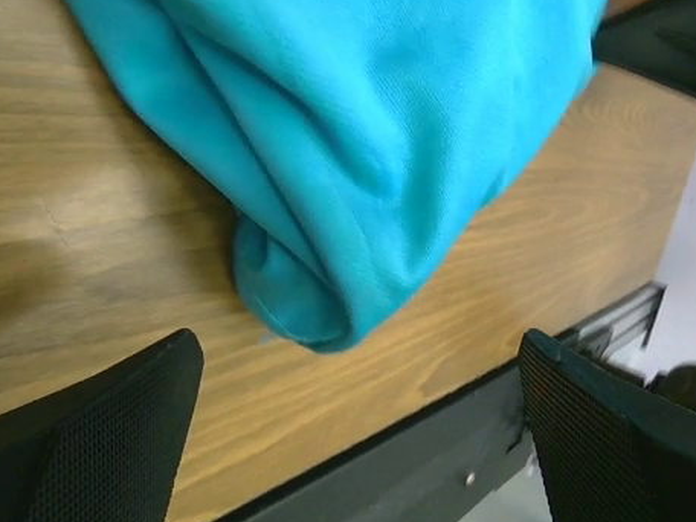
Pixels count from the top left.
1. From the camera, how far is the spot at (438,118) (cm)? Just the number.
17.5
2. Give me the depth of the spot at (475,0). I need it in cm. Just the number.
17.5
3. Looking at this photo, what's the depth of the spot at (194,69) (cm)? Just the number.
15.1
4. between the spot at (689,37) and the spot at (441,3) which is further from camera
spot at (689,37)
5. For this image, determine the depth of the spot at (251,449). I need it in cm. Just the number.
24.4
